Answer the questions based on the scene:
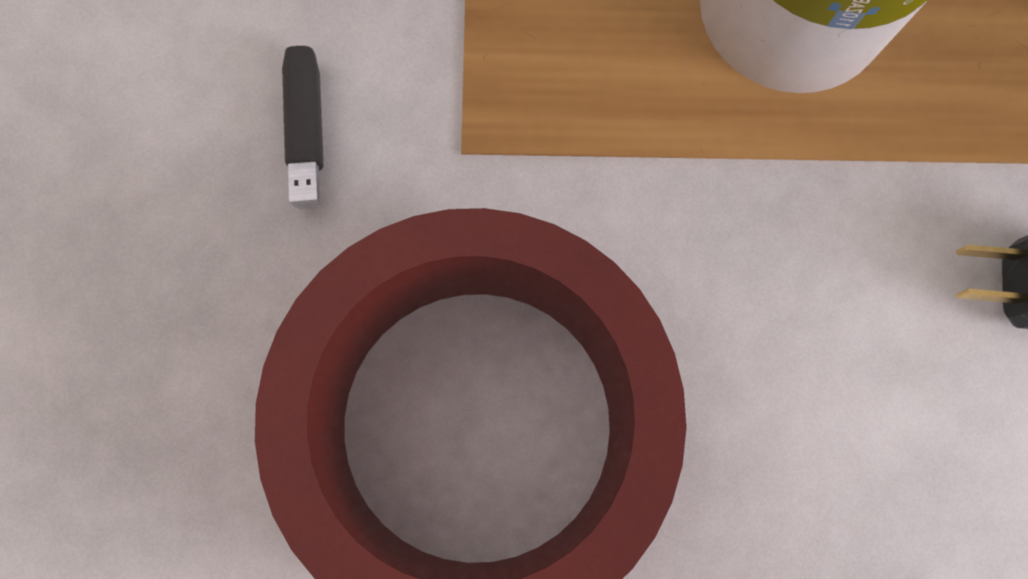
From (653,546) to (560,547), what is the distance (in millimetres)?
41

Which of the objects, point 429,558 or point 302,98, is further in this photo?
point 302,98

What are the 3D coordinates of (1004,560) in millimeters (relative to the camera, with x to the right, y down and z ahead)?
(137, 76, 239)

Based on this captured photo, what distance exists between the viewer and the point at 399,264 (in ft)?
0.672

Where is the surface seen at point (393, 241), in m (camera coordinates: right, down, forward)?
(-0.029, -0.012, 0.206)

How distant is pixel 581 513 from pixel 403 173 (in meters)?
0.113

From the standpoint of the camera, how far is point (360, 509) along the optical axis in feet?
0.741

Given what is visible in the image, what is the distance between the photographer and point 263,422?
0.197 meters

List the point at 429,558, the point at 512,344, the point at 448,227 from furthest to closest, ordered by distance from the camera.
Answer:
1. the point at 512,344
2. the point at 429,558
3. the point at 448,227

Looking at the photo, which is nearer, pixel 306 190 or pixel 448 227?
pixel 448 227

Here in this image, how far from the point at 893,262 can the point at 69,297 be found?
0.245 meters

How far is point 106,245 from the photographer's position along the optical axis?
0.833 ft

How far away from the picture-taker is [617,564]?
192 mm

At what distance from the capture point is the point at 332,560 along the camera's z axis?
19.1 cm

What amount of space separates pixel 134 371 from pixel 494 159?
12.2 centimetres

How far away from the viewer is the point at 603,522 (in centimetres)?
19.3

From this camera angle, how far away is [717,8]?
10.03 inches

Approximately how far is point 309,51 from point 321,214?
49 millimetres

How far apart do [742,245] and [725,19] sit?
0.220ft

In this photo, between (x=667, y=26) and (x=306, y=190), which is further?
(x=667, y=26)

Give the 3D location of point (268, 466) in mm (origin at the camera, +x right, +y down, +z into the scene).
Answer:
(-56, 40, 195)

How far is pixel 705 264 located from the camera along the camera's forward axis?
25.5cm

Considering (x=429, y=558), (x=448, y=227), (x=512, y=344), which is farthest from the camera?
(x=512, y=344)
